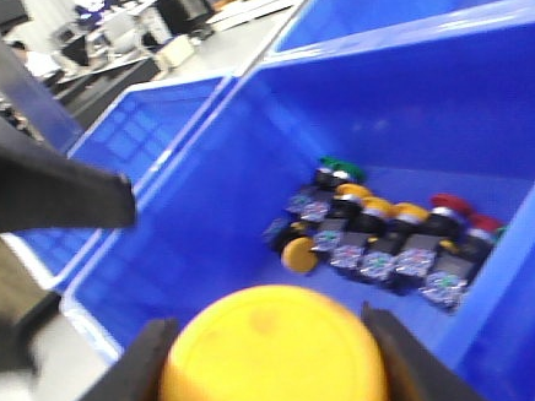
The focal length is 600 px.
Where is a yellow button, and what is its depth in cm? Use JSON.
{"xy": [274, 385], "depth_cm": 9.3}
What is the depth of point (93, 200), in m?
0.237
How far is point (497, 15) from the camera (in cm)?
40.2
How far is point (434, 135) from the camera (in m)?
0.539
